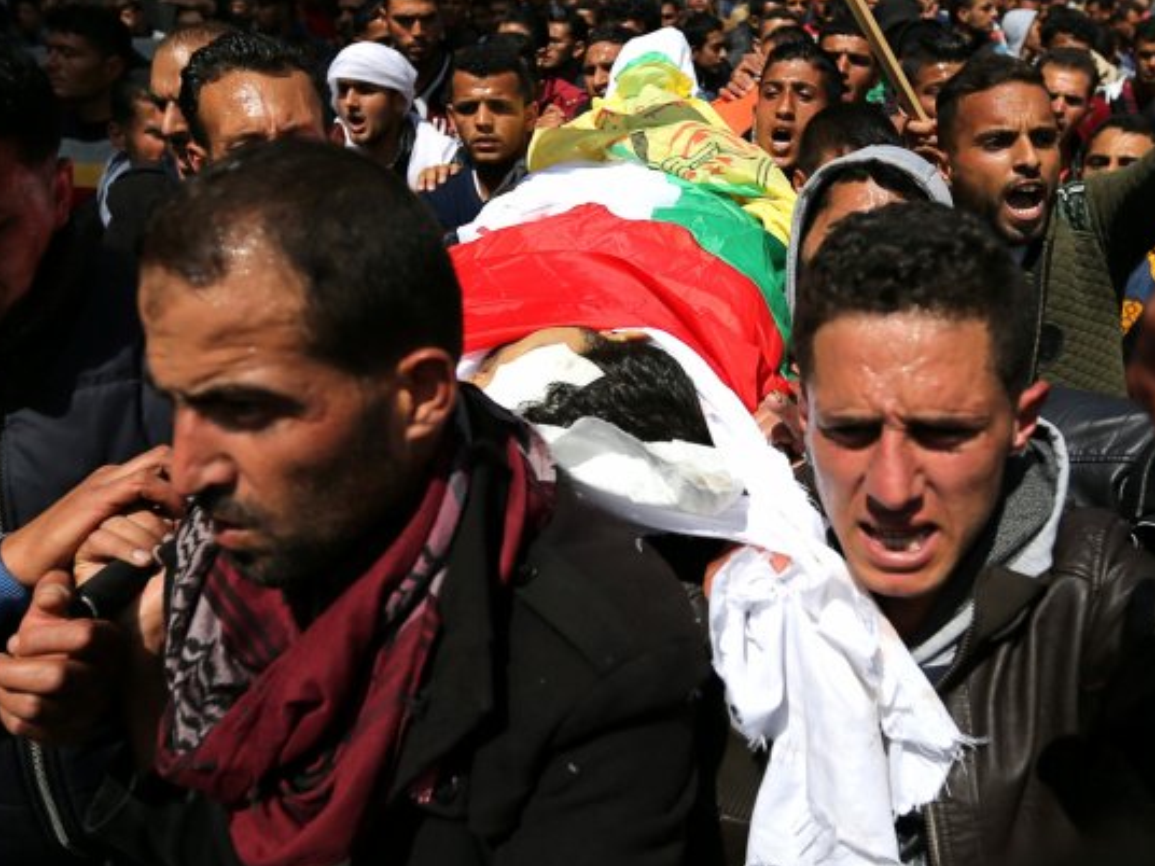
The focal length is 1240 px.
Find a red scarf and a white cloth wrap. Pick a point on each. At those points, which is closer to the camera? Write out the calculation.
Red scarf: at (319, 673), depth ≈ 85.0 cm
White cloth wrap: at (783, 643), depth ≈ 96.4 cm
Depths: 85.0 < 96.4
Closer: red scarf
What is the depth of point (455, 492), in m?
0.89
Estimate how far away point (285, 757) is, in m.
0.86
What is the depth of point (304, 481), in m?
0.86
